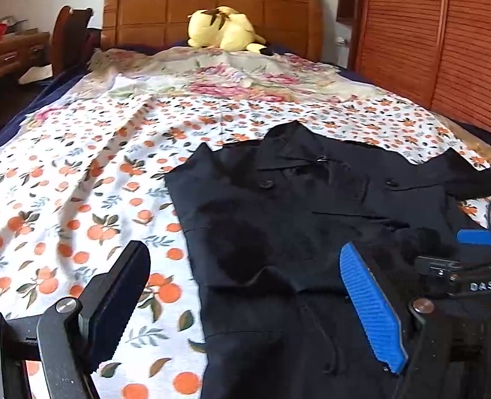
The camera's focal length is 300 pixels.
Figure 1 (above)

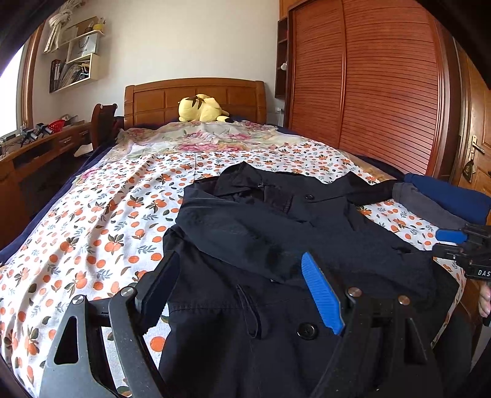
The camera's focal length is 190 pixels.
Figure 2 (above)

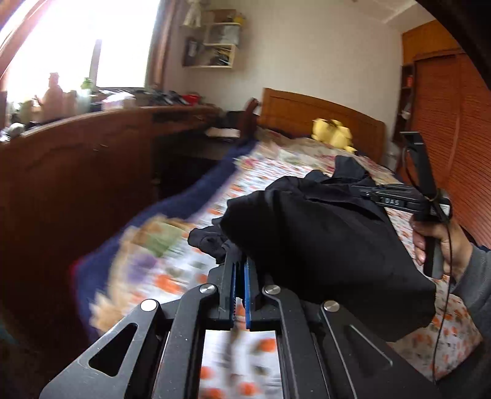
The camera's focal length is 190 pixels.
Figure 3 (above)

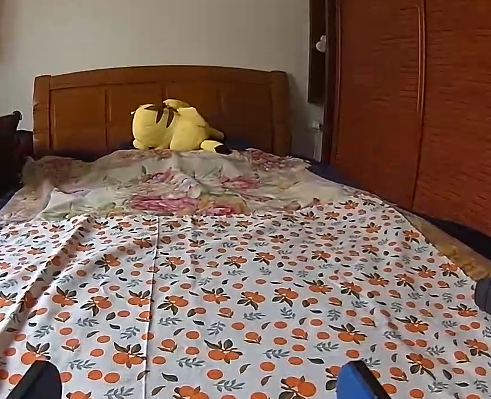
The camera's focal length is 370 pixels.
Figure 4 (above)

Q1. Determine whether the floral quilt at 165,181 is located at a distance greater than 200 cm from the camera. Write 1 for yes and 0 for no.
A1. 0

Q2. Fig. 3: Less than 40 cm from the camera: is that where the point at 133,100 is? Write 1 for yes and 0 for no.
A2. 0

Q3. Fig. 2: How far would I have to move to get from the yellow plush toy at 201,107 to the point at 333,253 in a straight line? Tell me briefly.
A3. Around 154.3 cm.

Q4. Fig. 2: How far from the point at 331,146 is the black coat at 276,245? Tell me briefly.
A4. Around 110.0 cm, point to point.

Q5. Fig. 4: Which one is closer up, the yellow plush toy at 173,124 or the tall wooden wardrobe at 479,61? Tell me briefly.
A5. That would be the tall wooden wardrobe.

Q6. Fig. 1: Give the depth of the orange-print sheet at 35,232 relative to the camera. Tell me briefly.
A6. I'd say 31.2 cm.

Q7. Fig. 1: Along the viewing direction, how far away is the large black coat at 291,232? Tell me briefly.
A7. I'd estimate 37.1 cm.

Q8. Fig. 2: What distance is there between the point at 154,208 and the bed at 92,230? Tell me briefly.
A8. Looks like 15.9 cm.

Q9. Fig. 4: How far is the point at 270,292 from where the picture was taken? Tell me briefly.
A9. I'd estimate 64.9 cm.

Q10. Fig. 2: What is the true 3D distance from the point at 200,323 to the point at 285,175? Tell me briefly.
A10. About 47.9 cm, straight-line.

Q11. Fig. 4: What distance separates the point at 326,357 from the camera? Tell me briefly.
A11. The point at 326,357 sits about 47.3 cm away.

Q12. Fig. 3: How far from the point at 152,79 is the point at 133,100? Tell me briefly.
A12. About 83.1 cm, straight-line.

